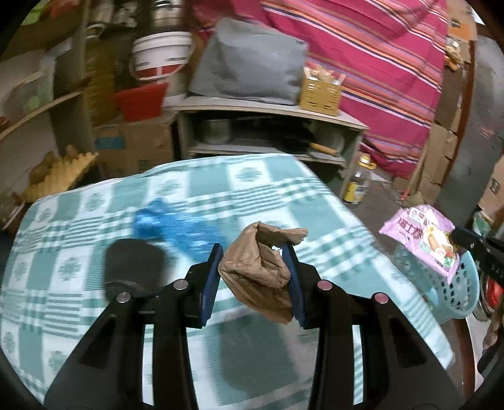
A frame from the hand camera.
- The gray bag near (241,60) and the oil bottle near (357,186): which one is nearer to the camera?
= gray bag
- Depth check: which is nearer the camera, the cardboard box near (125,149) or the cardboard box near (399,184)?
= cardboard box near (125,149)
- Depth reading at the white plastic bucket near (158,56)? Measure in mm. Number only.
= 594
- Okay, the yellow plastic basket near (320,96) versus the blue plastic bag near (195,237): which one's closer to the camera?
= blue plastic bag
